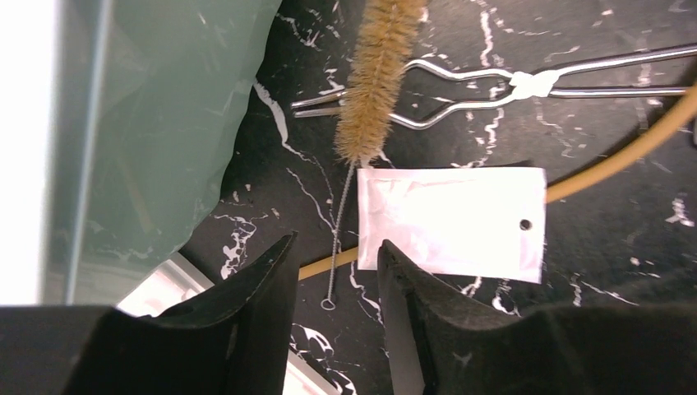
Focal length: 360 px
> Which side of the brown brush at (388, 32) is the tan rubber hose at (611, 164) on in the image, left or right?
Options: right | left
right
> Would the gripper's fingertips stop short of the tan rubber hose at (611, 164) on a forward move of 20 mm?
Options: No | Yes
Yes
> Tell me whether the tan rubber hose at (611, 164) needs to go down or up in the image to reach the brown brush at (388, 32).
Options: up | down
up
